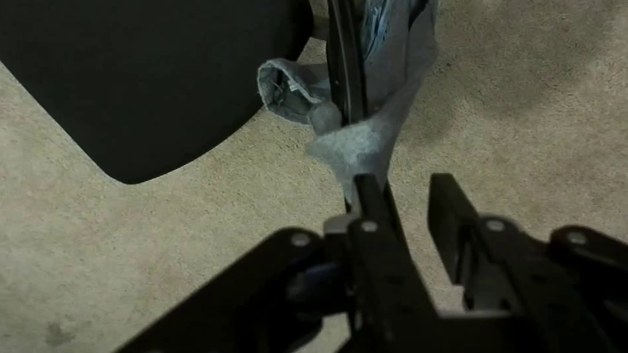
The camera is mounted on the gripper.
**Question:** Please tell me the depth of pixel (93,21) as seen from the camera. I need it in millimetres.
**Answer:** 622 mm

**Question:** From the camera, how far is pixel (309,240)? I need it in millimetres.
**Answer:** 120 mm

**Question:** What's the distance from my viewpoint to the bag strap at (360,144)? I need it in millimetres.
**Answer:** 201 mm

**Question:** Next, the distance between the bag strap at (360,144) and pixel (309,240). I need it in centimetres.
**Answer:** 8.9 cm

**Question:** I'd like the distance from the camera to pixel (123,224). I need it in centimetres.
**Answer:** 147.9 cm

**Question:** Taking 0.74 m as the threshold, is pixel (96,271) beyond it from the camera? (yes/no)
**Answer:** yes

